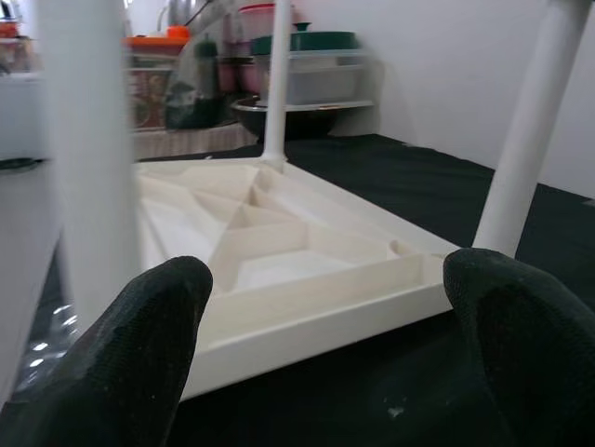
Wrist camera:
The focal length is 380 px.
how much further back is pixel (400, 378) compared to pixel (557, 354)
Spell it out.

Twenty-one centimetres

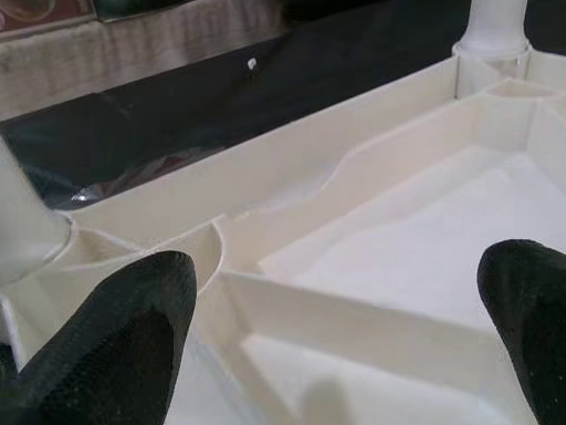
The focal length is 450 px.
how much further back is pixel (97, 192) compared to pixel (158, 312)
Spell it out.

Twenty-one centimetres

